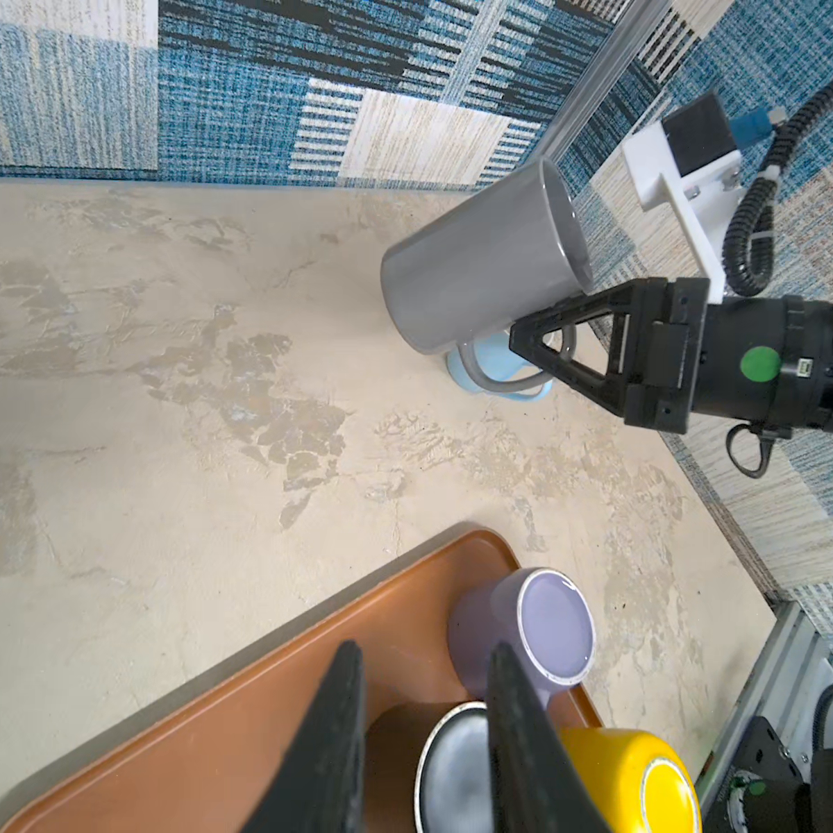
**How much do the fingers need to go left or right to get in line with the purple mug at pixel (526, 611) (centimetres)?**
6.3 centimetres to the right to line up with the purple mug at pixel (526, 611).

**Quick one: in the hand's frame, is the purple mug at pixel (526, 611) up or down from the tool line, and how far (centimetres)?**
The up/down move of the end effector in its own frame that lines it up with the purple mug at pixel (526, 611) is 18.6 centimetres down.

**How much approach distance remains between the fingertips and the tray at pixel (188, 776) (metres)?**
0.092 metres in the pointing direction.

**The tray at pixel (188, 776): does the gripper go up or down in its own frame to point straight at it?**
In the gripper frame, pointing straight at the tray at pixel (188, 776) requires the gripper to move down.

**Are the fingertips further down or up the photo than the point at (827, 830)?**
In the photo, the fingertips appear further up.

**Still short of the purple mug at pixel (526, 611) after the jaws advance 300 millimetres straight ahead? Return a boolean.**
False

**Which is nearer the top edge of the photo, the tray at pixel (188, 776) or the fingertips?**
The fingertips are closer to the top edge than the tray at pixel (188, 776).

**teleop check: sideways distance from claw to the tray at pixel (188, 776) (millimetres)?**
Should be 146 millimetres to the left.

